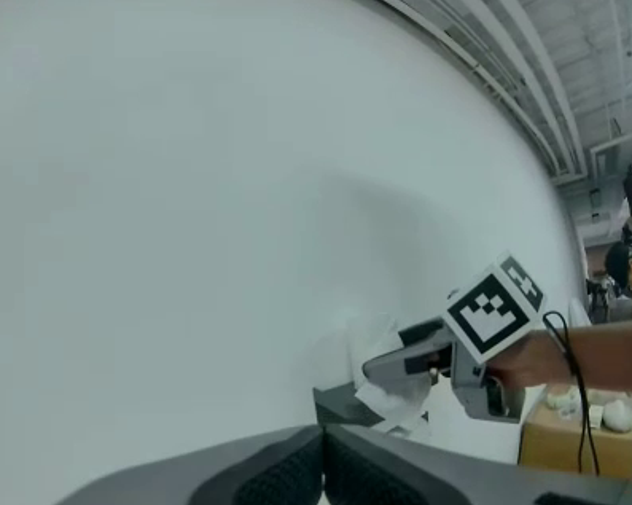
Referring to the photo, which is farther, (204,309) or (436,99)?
(436,99)

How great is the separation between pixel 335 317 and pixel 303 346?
66 millimetres

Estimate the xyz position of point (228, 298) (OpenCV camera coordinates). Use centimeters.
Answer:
(-10.7, 5.4, 28.0)

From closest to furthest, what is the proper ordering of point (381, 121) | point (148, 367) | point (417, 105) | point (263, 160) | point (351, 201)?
point (148, 367) < point (263, 160) < point (351, 201) < point (381, 121) < point (417, 105)

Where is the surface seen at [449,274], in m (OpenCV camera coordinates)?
(0.309, 0.041, 0.514)

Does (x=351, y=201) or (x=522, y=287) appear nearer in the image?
(x=522, y=287)

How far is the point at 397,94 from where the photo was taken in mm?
635

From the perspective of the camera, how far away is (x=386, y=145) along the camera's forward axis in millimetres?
524

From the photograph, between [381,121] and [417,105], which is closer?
[381,121]

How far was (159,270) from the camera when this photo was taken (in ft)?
0.830

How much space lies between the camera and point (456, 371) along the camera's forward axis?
0.183 meters

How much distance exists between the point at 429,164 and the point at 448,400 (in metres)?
0.575

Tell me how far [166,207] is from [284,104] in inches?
11.05

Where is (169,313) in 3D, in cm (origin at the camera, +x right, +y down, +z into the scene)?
(-16.8, 6.2, 24.3)

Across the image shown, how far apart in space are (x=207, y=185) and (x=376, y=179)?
31.0 cm

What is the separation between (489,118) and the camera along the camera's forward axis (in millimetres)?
1144

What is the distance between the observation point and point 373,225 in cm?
43.1

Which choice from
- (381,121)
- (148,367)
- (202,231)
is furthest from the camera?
(381,121)

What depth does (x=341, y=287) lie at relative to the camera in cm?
36.2

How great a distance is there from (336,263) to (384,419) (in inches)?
9.17

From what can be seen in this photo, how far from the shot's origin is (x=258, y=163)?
0.357m

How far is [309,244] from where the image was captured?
1.171 ft

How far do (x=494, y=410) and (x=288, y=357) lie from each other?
250mm
